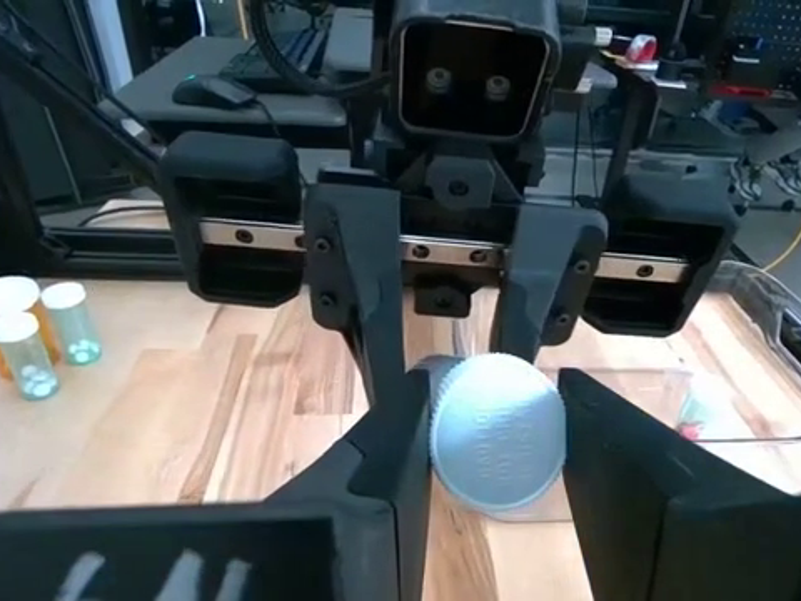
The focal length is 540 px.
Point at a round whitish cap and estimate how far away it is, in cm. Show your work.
Position in the image: (496, 433)
Opposite edges: (497, 354), (497, 511)
Apparent size = 511 − 354 = 157 px
True size ≈ 2.7 cm
Distance from the camera = focal length × true size ÷ apparent size = 540 × 2.7 ÷ 157 = 9.3 cm
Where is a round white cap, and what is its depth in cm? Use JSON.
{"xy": [14, 326], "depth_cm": 35.4}
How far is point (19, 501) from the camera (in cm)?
31.2
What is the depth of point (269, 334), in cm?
45.6
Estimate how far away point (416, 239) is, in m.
0.182
